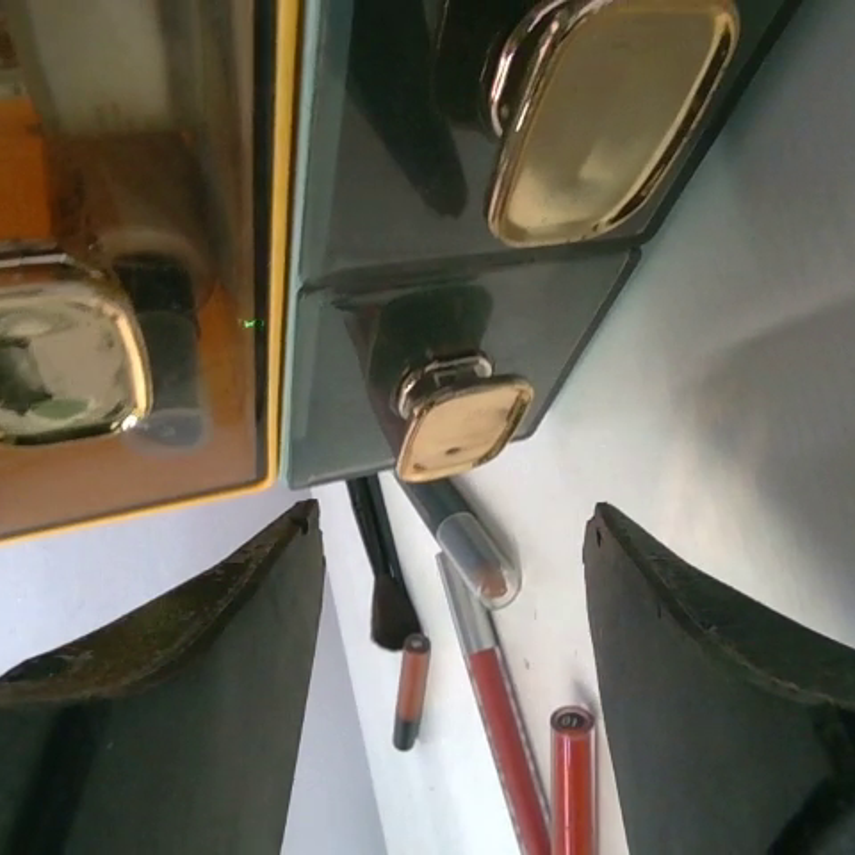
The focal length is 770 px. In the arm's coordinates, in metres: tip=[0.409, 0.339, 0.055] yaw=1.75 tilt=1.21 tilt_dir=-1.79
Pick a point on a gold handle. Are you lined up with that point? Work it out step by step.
Gold handle: pixel (460, 424)
Going straight down, the gripper lands at: (665, 463)
Gap right in the image: about -0.020 m
Gap up in the image: about 0.008 m
Image right, in the arm's axes = (cos(yaw), sin(yaw)) = (cos(1.75), sin(1.75)) = (-0.178, 0.984)
Image up, in the arm's axes = (-sin(yaw), cos(yaw)) = (-0.984, -0.178)
Move = gap right * image right + gap up * image up = -0.020 * (-0.178, 0.984) + 0.008 * (-0.984, -0.178) = (-0.004, -0.021) m
Target = tip + move = (0.409, 0.339) + (-0.004, -0.021) = (0.405, 0.318) m
Length of the move = sqrt((-0.004)^2 + (-0.021)^2) = 0.021 m
Lined up (within 0.02 m)? 0.021 >= 0.02, so no
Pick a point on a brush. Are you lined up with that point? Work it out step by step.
Brush: pixel (378, 572)
Going straight down, the gripper lands at: (665, 463)
Gap right in the image: about -0.194 m
Gap up in the image: about -0.180 m
Image right, in the arm's axes = (cos(yaw), sin(yaw)) = (cos(1.75), sin(1.75)) = (-0.178, 0.984)
Image up, in the arm's axes = (-sin(yaw), cos(yaw)) = (-0.984, -0.178)
Move = gap right * image right + gap up * image up = -0.194 * (-0.178, 0.984) + (-0.180) * (-0.984, -0.178) = (0.212, -0.159) m
Target = tip + move = (0.409, 0.339) + (0.212, -0.159) = (0.621, 0.180) m
Length of the move = sqrt(0.212^2 + (-0.159)^2) = 0.265 m
Lined up (within 0.02 m)? 0.265 >= 0.02, so no
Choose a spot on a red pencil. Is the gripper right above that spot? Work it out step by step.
Red pencil: pixel (503, 713)
Going straight down, the gripper lands at: (665, 463)
Gap right in the image: about -0.055 m
Gap up in the image: about -0.137 m
Image right, in the arm's axes = (cos(yaw), sin(yaw)) = (cos(1.75), sin(1.75)) = (-0.178, 0.984)
Image up, in the arm's axes = (-sin(yaw), cos(yaw)) = (-0.984, -0.178)
Move = gap right * image right + gap up * image up = -0.055 * (-0.178, 0.984) + (-0.137) * (-0.984, -0.178) = (0.145, -0.030) m
Target = tip + move = (0.409, 0.339) + (0.145, -0.030) = (0.554, 0.309) m
Length of the move = sqrt(0.145^2 + (-0.030)^2) = 0.148 m
Lined up (within 0.02 m)? 0.148 >= 0.02, so no
